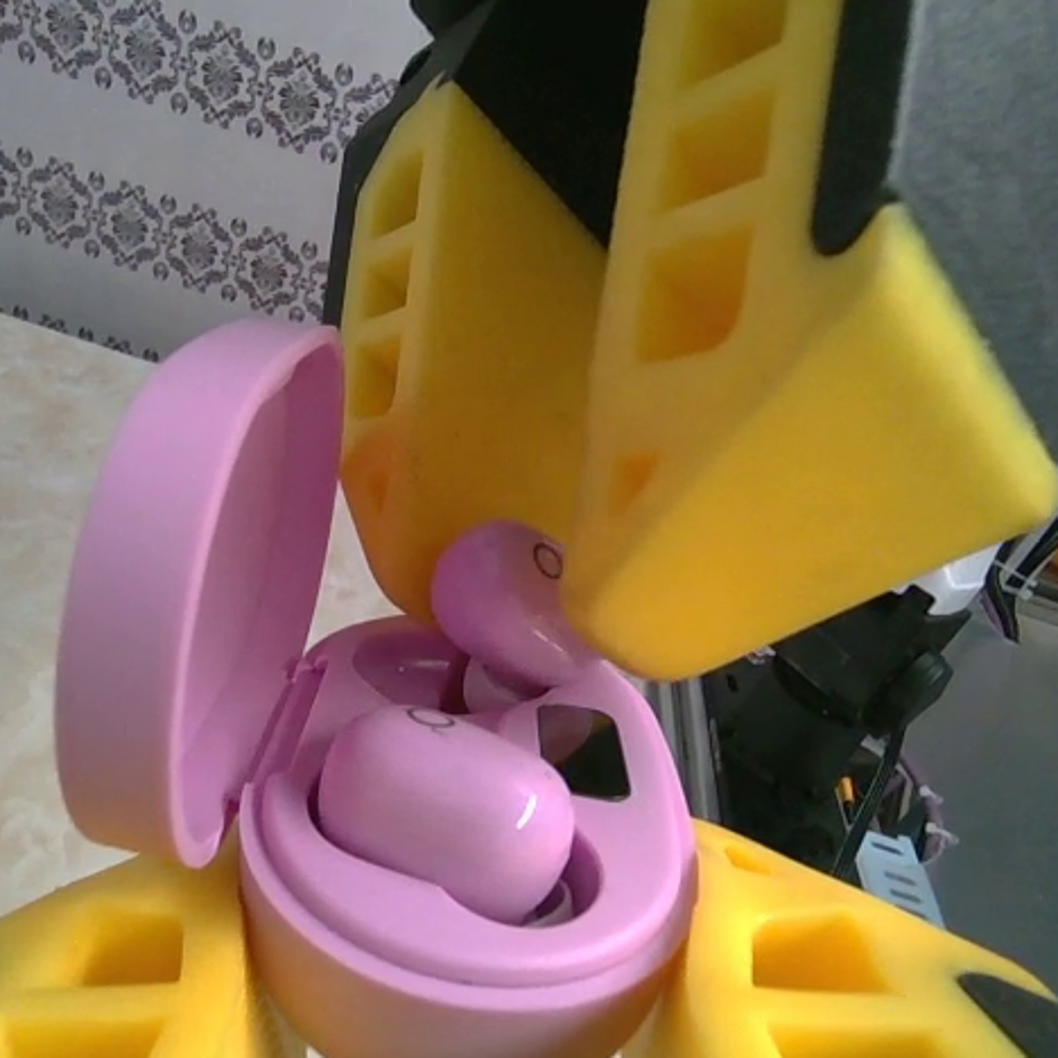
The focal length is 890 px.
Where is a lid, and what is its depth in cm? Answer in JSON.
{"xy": [168, 613], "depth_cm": 5.5}
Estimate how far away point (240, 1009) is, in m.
0.06
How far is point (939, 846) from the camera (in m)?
0.50
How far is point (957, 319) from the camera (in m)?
0.06
